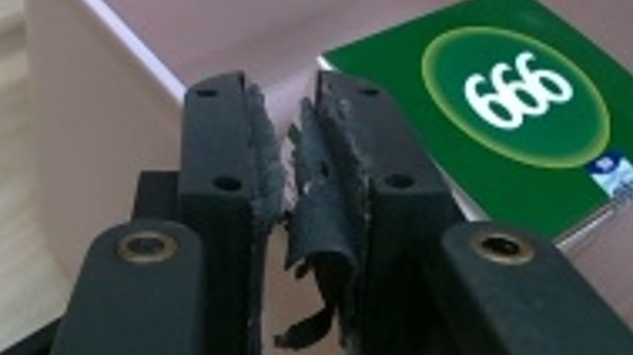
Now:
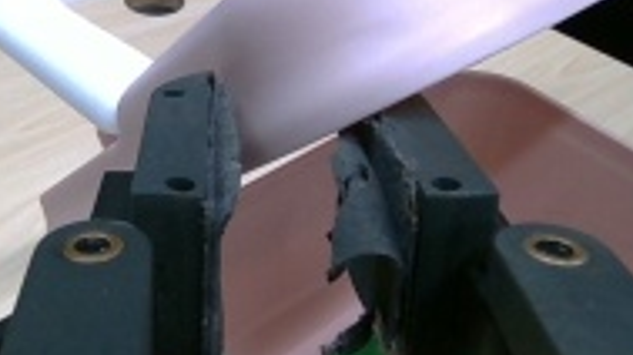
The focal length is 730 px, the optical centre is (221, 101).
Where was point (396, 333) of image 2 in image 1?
on the gripper
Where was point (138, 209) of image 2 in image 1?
on the gripper
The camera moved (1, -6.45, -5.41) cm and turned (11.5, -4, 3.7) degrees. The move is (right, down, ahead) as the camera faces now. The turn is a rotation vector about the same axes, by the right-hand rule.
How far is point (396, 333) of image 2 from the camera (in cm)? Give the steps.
Same point in image 1: it moves with the camera, so can't triangulate
Depth ≈ 8.3 cm
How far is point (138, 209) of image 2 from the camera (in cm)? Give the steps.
Same point in image 1: it moves with the camera, so can't triangulate
Depth ≈ 7.8 cm
